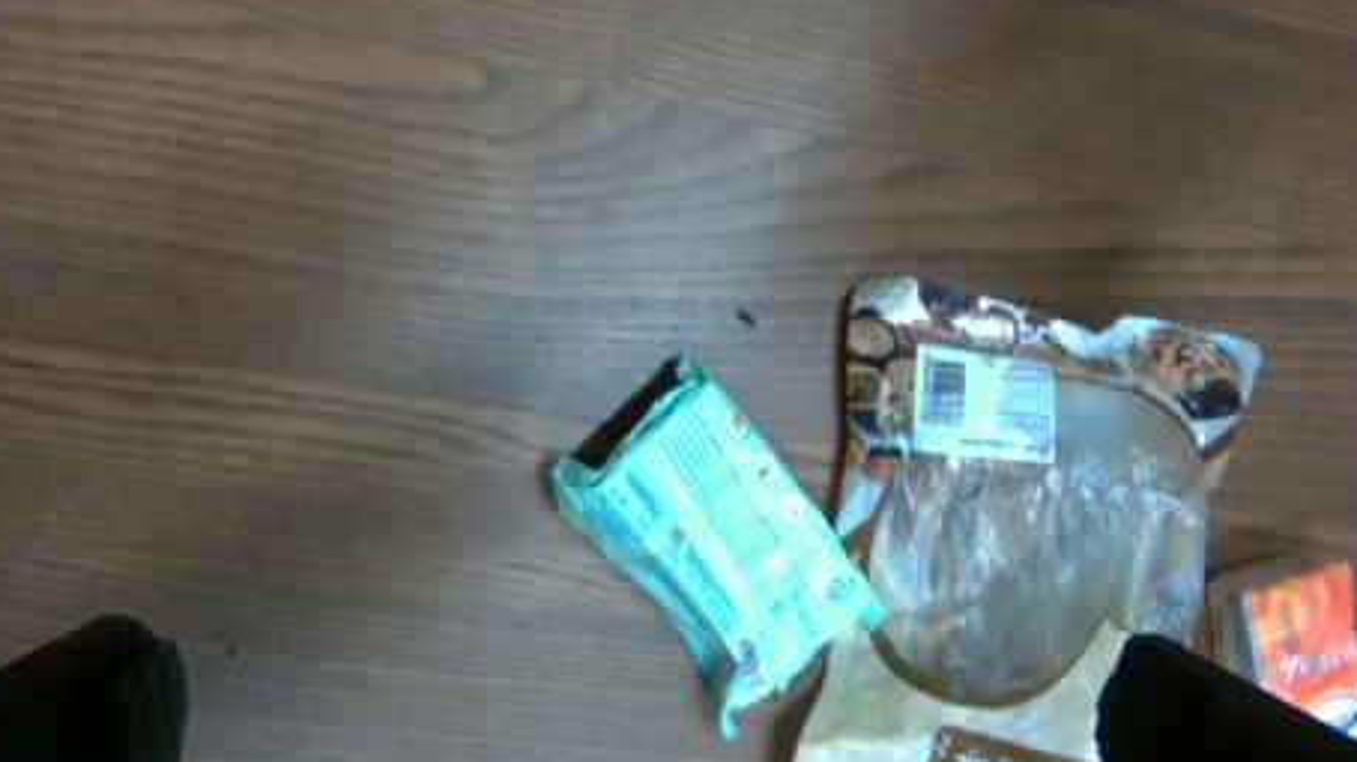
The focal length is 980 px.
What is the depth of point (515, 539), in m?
0.354
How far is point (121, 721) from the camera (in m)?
0.088
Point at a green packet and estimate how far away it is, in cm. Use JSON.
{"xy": [694, 512], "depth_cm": 33.9}
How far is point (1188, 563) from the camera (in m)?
0.341
